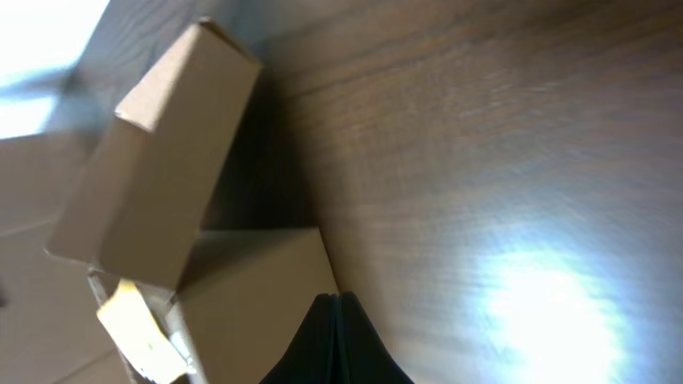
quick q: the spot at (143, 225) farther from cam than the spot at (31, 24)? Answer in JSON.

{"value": false}

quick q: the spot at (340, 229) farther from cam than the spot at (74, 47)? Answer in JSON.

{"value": false}

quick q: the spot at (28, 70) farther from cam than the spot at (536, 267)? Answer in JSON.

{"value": true}

